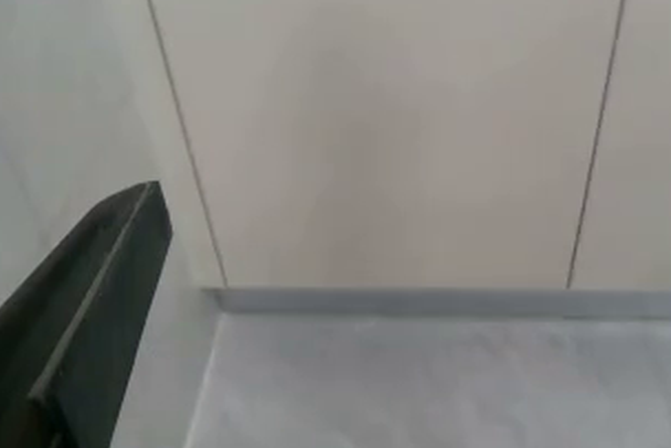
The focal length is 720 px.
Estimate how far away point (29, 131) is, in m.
0.500
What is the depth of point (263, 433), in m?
0.812
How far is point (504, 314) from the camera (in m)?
0.917
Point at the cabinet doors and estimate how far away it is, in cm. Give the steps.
Location: (387, 27)
Endpoints: (166, 58), (608, 58)
Apparent span = 608 - 166 = 442 px
Real span ≈ 37.9 cm
Distance from the camera = focal length · real span / apparent span = 720 · 37.9 / 442 = 61.7 cm
